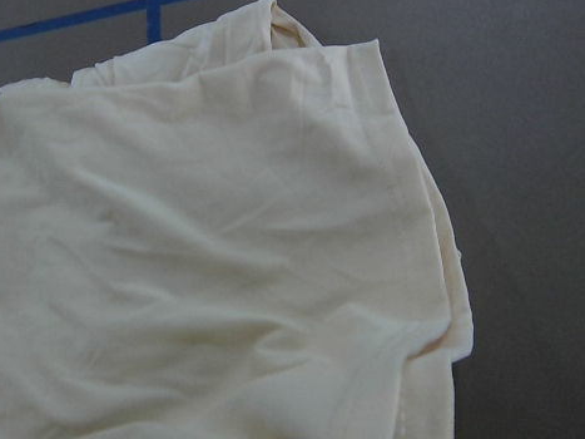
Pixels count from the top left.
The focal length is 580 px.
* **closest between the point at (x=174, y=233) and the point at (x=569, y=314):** point at (x=569, y=314)
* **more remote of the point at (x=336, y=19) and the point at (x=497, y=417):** point at (x=336, y=19)
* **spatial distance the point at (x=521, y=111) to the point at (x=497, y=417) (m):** 0.165
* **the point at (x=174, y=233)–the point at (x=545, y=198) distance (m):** 0.206
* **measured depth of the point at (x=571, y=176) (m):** 0.308
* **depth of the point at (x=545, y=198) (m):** 0.307
